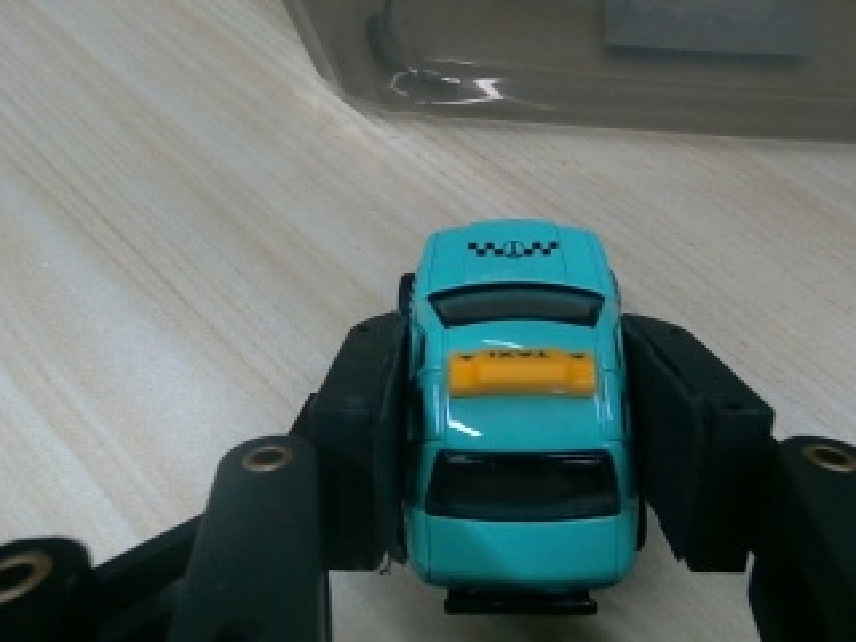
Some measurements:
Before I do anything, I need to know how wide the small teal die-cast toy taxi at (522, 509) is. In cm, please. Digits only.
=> 2.9
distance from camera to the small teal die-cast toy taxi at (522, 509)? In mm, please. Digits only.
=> 74
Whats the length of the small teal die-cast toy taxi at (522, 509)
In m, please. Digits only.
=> 0.056
